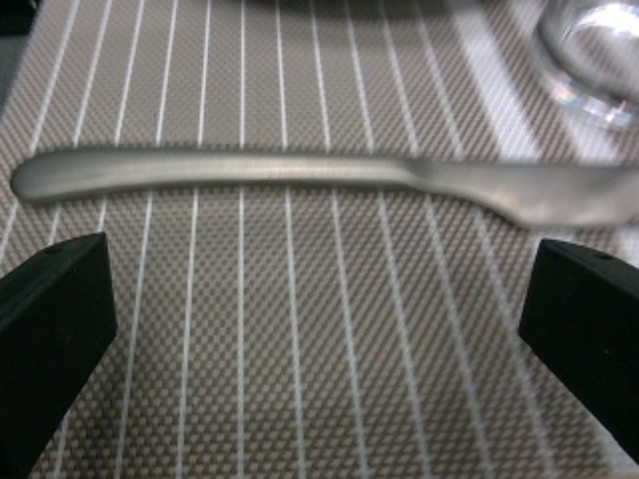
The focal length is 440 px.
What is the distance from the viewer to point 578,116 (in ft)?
0.461

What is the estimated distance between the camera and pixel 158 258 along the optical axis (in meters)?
0.109

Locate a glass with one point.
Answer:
(624,54)

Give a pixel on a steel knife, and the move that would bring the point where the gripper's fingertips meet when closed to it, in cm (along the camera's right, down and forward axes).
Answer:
(252, 172), offset (-1.7, -2.6, 0.3)

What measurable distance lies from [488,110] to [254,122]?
7.3 centimetres

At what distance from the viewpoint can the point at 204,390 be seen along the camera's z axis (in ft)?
0.313

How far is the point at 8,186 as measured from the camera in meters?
0.116

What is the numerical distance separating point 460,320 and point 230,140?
0.264 ft

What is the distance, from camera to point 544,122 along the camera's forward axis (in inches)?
5.46

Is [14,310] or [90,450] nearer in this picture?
[14,310]

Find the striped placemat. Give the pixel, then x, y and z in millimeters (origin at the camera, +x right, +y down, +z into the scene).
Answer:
(284,350), at (-8, 26, 101)

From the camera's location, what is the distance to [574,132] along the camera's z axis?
138mm

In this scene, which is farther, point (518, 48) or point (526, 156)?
point (518, 48)

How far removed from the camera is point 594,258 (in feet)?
0.268

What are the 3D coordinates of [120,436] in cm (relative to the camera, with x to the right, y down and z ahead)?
(-4.3, 4.3, 9.0)

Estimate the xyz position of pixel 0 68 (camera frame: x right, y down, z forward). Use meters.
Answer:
(-0.730, -0.392, 0.920)

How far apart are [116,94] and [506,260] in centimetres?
12.6

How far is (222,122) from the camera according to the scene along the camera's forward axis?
0.432ft

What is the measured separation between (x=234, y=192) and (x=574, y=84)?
0.112 meters

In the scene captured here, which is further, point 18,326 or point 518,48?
point 518,48
